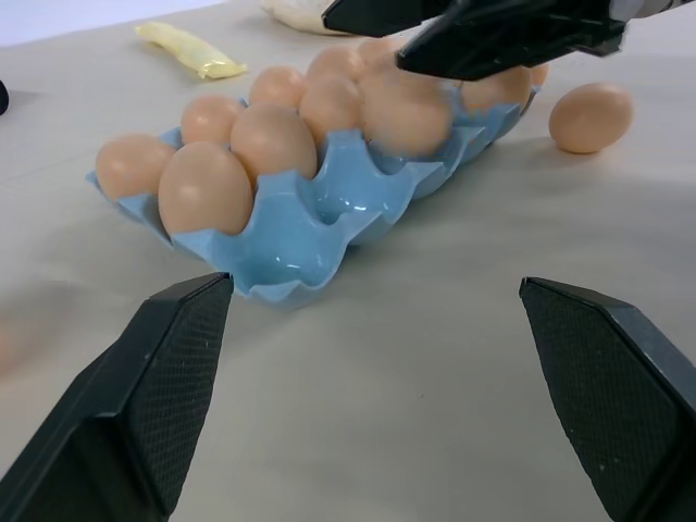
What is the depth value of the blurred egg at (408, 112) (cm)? Depth: 20.4 centimeters.
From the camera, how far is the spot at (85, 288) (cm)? That's 20.2 centimeters.
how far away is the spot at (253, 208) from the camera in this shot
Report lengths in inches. 7.0 inches from the camera.
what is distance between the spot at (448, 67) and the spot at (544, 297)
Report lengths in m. They're about 0.115 meters apart.
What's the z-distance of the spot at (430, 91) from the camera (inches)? Around 8.1 inches.
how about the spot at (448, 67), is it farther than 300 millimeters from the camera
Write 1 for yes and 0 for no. 0
